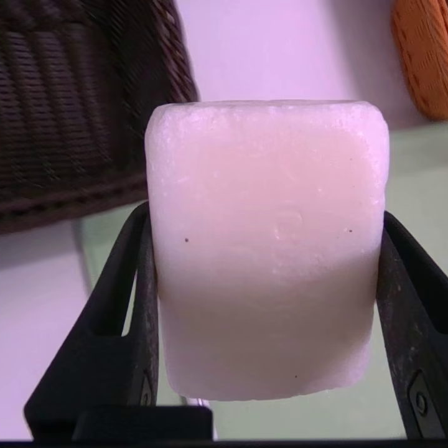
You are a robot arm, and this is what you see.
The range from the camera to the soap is 110 mm.
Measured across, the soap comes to 64 mm.
